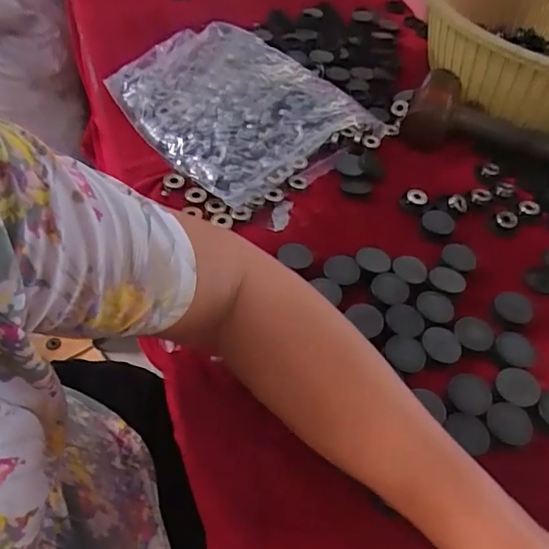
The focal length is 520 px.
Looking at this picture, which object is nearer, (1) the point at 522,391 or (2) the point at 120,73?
(1) the point at 522,391

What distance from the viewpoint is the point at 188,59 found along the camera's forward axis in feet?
2.109

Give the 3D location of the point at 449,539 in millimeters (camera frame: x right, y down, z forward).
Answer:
(81, 122, 238)

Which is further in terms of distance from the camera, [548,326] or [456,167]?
[456,167]

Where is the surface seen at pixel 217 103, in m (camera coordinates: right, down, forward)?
(-0.064, -0.192, 0.580)

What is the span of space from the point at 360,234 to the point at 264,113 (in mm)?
184

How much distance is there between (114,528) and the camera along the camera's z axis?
40.5 centimetres

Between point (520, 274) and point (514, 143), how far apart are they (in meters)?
0.192

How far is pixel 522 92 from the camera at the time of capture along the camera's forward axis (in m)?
0.562

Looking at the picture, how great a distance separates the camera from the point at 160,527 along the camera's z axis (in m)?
0.488

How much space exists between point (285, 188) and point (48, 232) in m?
0.339

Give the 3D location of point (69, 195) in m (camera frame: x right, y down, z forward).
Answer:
(-0.095, -0.037, 0.240)

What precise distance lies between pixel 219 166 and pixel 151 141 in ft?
0.313

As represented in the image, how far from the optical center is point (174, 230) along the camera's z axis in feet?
0.951

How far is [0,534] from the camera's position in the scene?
0.257 metres

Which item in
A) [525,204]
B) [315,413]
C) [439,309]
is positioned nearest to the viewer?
[315,413]

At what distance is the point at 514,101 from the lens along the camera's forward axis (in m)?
0.581

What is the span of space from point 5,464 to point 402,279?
1.103 feet

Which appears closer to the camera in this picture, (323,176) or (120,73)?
(323,176)

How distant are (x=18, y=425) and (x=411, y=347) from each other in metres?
0.288

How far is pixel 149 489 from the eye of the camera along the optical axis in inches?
19.11

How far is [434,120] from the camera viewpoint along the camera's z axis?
59.6cm

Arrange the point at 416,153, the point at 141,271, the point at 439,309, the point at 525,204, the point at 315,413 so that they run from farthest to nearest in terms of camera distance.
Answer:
the point at 416,153 > the point at 525,204 > the point at 439,309 > the point at 315,413 > the point at 141,271
